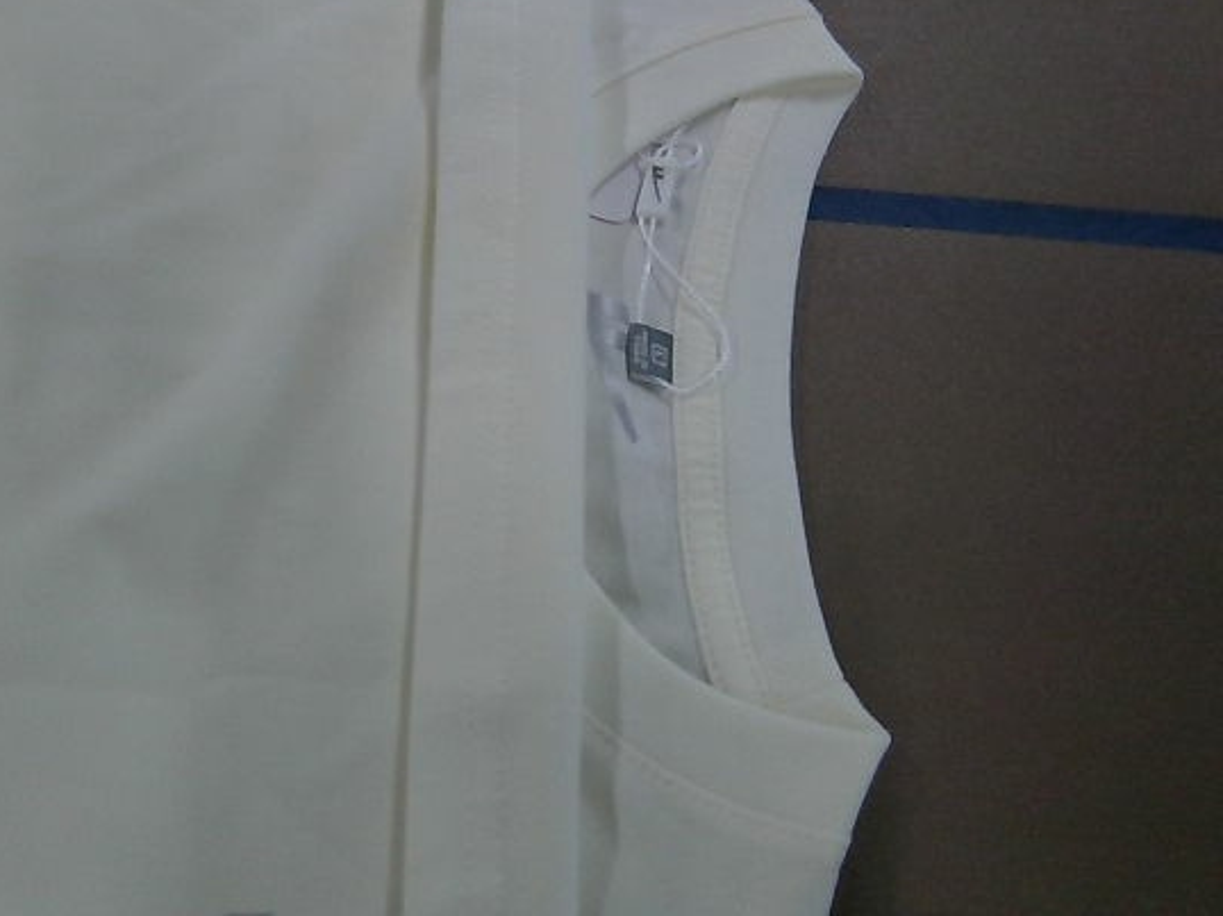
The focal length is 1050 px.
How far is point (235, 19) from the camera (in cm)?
29.3
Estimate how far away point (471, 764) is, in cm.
22.2
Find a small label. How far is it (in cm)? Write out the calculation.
Pixel: (649, 346)
Opposite edges: (649, 326), (649, 382)
Apparent size = 382 − 326 = 56 px
True size ≈ 1.5 cm
Distance = focal length × true size ÷ apparent size = 1050 × 1.5 ÷ 56 = 28.1 cm
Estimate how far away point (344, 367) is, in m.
0.257
